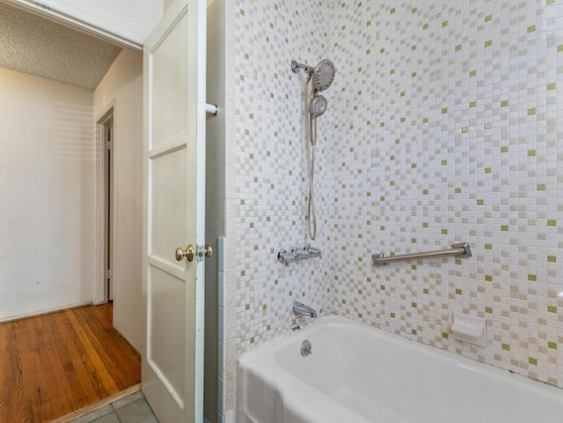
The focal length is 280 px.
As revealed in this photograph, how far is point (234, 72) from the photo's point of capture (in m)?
1.26

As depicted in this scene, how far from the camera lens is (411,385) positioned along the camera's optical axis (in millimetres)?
1319

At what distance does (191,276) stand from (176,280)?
0.70ft

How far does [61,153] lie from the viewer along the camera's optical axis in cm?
298

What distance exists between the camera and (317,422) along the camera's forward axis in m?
0.89

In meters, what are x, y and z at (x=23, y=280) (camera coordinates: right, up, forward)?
(-2.61, -0.70, 2.77)

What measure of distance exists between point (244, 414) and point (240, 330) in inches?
13.8

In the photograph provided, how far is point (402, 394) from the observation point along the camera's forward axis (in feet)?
4.39

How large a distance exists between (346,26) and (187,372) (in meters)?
1.97

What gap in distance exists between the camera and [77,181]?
10.1ft

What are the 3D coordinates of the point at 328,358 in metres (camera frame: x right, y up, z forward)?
(0.26, -0.80, 1.53)

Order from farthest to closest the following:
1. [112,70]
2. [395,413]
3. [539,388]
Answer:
1. [112,70]
2. [395,413]
3. [539,388]

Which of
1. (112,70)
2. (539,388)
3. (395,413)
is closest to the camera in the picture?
(539,388)

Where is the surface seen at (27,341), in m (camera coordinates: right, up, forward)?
(-2.12, -1.08, 2.28)

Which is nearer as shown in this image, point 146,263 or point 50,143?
point 146,263

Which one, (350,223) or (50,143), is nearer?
(350,223)

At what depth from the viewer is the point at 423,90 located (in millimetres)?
1365

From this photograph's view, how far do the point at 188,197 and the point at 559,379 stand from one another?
155cm

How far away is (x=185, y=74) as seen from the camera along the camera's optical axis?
3.92ft

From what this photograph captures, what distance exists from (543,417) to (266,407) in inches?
39.2

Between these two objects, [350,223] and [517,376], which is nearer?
[517,376]

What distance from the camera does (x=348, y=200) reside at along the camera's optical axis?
5.42 feet

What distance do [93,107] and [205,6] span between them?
2822 millimetres
